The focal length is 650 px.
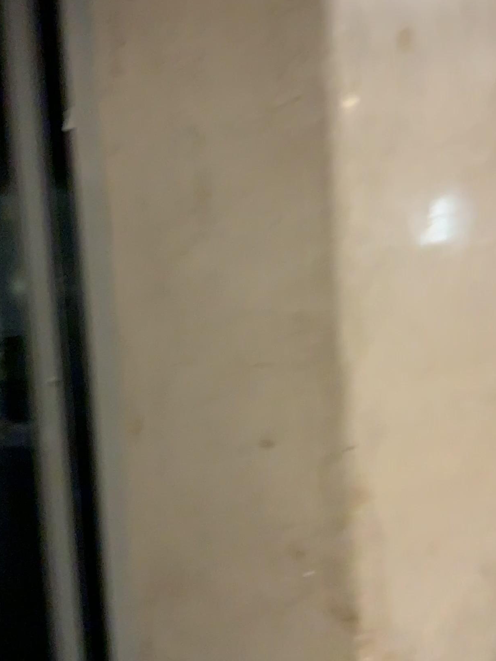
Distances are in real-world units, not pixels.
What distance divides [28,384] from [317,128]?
921 mm

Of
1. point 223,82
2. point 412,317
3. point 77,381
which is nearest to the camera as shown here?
point 223,82

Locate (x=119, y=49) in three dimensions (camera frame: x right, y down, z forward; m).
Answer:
(-0.30, -0.65, 1.51)

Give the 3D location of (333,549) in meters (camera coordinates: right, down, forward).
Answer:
(0.18, 0.45, 1.35)

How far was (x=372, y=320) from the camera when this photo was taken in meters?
1.36

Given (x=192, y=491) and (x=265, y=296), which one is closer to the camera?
(x=265, y=296)

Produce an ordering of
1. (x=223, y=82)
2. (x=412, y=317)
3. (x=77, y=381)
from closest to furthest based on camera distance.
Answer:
(x=223, y=82)
(x=412, y=317)
(x=77, y=381)

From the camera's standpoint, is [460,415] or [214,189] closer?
[214,189]

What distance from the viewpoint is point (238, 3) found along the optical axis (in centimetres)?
134

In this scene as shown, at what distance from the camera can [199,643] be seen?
5.11 feet

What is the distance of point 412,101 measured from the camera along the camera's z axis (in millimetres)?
1451

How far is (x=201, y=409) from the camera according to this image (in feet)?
4.88

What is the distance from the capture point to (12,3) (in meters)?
1.52

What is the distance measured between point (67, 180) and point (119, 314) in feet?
1.14

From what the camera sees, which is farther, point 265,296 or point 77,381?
point 77,381

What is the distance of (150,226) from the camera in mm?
1513

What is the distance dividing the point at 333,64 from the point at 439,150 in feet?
1.36

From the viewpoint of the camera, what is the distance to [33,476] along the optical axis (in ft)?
5.38

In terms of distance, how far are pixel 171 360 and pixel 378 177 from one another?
2.01 feet

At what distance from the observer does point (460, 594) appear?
1667 millimetres

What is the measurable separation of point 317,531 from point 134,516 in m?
0.50

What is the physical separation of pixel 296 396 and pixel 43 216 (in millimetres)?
748

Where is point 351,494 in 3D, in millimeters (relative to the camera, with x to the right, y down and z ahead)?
(209, 332, 1324)
